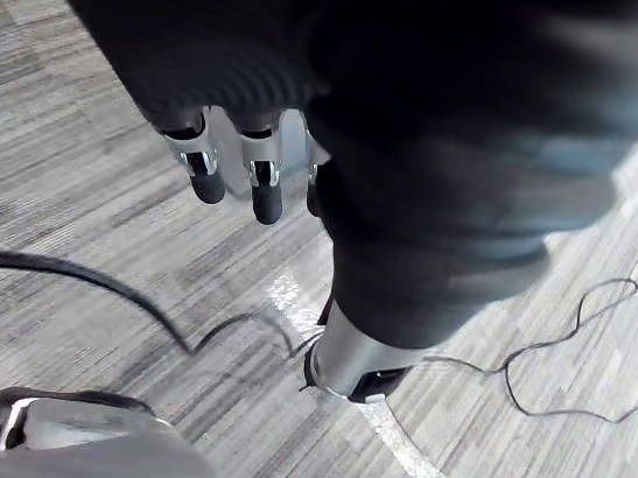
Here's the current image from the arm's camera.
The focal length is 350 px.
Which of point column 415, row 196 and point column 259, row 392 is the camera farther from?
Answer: point column 259, row 392
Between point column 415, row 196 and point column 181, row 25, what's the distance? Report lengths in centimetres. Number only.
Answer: 5.3
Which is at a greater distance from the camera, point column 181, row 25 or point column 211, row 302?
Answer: point column 211, row 302
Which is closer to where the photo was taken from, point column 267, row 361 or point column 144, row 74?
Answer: point column 144, row 74
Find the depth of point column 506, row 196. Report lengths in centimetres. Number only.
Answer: 6.1
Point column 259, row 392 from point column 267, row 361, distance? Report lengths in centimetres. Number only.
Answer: 5.1
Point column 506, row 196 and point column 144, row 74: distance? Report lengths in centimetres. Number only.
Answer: 7.7
